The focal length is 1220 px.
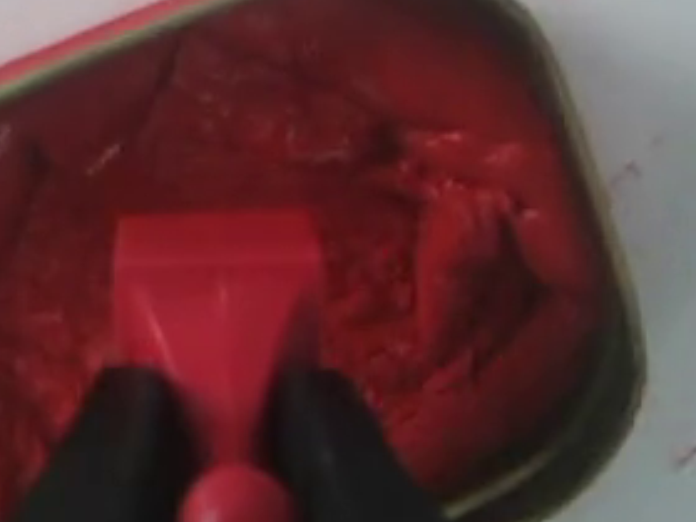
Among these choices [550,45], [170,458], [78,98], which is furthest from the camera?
[550,45]

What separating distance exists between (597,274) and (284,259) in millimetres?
62

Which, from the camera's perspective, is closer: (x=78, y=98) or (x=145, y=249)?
(x=145, y=249)

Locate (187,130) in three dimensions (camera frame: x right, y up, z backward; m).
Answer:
(-0.020, 0.016, -0.152)

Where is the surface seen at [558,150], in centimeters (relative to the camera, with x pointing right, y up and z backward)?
(2.6, 1.4, -15.8)

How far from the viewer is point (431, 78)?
0.152m

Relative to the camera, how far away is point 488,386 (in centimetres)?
16.8

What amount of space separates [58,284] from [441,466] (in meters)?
0.057

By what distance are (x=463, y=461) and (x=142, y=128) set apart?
2.45 inches

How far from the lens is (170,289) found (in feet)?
0.378

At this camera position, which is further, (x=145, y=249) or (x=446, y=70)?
(x=446, y=70)

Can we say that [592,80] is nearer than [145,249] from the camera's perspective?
No

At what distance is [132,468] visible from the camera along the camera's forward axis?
98mm

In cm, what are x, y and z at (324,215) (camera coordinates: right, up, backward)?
(-0.3, 0.6, -16.1)

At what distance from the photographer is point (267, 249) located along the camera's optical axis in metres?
0.120

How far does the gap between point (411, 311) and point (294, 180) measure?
0.95 inches

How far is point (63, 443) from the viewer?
102 millimetres

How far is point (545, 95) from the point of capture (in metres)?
0.158

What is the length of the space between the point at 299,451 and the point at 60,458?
20 millimetres

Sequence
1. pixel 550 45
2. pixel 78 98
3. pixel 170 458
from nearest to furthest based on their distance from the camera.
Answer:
pixel 170 458 → pixel 78 98 → pixel 550 45

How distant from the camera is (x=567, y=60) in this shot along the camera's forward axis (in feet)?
0.555

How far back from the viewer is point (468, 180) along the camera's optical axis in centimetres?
15.8

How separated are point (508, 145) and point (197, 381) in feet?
0.203
